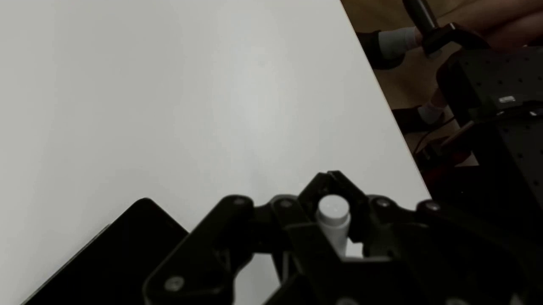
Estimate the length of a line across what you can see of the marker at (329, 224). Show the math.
Physical size ≈ 1.0 cm
Opposite edges: (318, 223), (348, 227)
Apparent size = √((348 − 318)² + (227 − 223)²) = 30 px
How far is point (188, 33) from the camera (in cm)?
36.8
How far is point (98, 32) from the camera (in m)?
0.351
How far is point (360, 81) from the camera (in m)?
0.373
